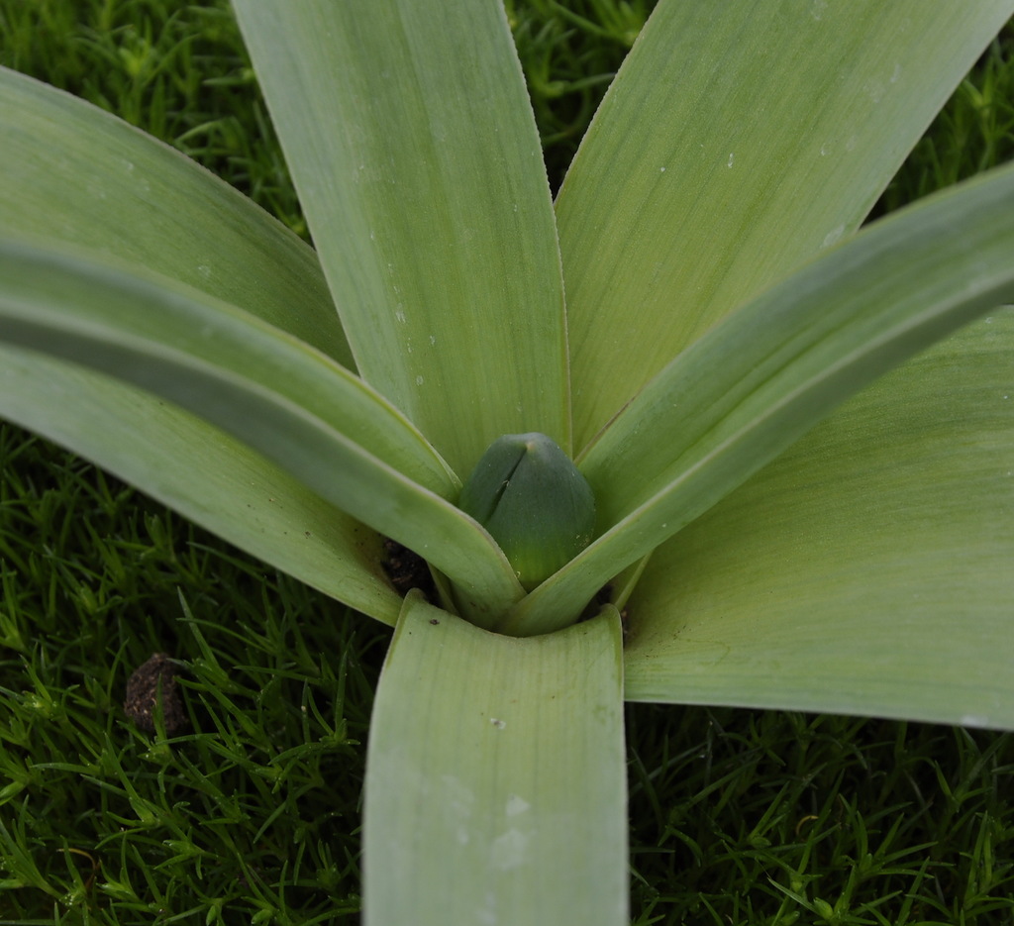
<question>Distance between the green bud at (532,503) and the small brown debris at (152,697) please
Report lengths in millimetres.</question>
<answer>Approx. 113 millimeters.</answer>
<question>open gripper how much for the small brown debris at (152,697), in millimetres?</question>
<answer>Approx. 12 millimeters.</answer>
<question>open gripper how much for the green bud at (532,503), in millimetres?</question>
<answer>Approx. 27 millimeters.</answer>
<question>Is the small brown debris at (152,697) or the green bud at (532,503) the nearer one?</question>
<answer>The green bud.</answer>
